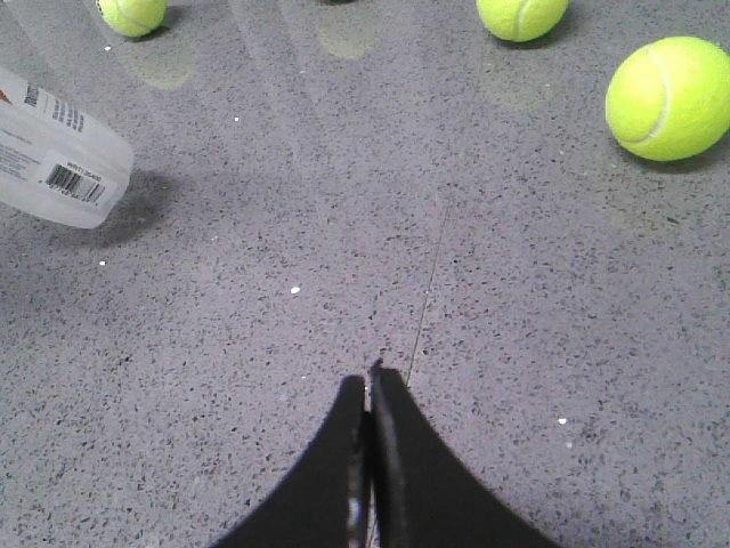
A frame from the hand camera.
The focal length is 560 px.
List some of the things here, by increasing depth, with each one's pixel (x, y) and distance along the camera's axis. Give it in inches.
yellow-green tennis ball: [670, 99], 11.5 in
white bottle: [59, 163], 12.9 in

